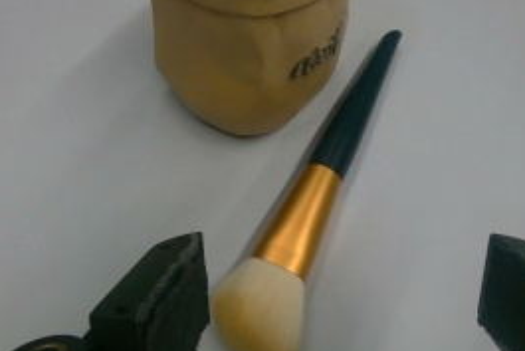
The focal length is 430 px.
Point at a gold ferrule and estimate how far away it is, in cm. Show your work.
Position in the image: (290, 240)
Edges: (281, 207), (324, 228)
Size in pixels = sqrt((324 - 281)^2 + (228 - 207)^2) = 48 px
True size: about 1.8 cm
Distance = focal length * true size / size in pixels = 430 * 1.8 / 48 = 16.1 cm
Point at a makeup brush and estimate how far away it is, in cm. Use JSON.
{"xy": [258, 296], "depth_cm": 14.1}
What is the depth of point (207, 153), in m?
0.188
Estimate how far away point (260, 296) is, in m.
0.142
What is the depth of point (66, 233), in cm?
16.6
